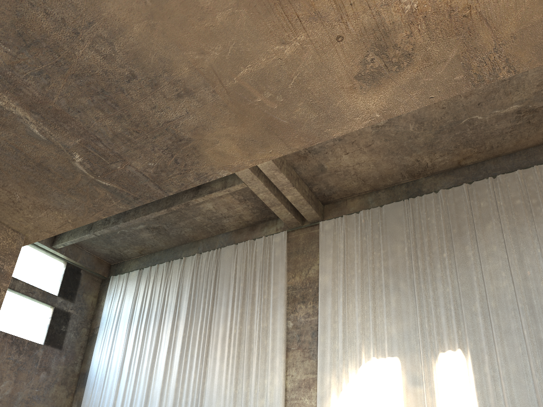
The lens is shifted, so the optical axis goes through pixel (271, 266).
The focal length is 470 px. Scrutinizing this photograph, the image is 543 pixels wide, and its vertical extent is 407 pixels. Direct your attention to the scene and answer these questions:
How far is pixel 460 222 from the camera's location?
11.4 m

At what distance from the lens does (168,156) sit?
4018mm

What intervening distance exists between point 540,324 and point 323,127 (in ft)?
26.6

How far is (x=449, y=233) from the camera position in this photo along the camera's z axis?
11.4 m

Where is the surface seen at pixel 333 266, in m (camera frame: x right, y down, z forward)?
(1.69, 0.01, 12.72)

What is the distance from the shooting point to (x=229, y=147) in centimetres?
388

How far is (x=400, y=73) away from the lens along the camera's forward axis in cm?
315

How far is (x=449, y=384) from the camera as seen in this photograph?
32.6ft

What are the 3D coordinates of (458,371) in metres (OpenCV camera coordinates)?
(4.00, 2.25, 9.95)

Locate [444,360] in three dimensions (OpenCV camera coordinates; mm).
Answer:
(3787, 2055, 10223)

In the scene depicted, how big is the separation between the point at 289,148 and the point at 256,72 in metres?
0.79

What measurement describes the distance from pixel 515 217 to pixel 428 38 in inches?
358

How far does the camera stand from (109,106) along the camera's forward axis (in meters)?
3.54

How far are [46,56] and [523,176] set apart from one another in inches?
430

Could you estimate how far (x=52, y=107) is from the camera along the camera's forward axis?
3581mm

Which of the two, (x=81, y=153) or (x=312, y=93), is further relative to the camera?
(x=81, y=153)

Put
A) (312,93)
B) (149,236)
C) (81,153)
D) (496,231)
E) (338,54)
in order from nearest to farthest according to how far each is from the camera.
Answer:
(338,54), (312,93), (81,153), (496,231), (149,236)

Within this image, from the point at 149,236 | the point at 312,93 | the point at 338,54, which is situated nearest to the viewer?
the point at 338,54

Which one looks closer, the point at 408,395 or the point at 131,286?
the point at 408,395

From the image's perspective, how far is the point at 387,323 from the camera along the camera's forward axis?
11217 millimetres

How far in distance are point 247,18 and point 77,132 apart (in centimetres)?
179

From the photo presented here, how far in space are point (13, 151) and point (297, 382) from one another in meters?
9.34

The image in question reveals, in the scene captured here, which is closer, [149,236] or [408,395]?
[408,395]
